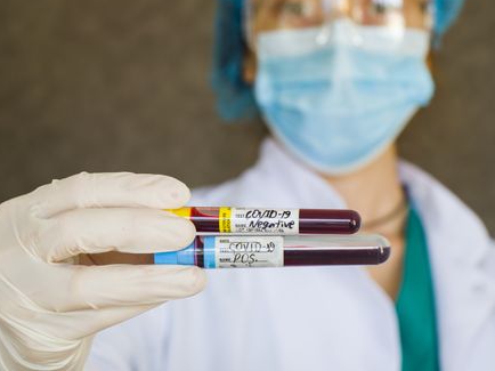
> Say the depth of the blue surgical face mask.
27.5 inches
> Say the depth of the blood test tube at pixel [277, 251].
18.5 inches
> Say the depth of the blue tube cap at pixel [176, 257].
19.2 inches
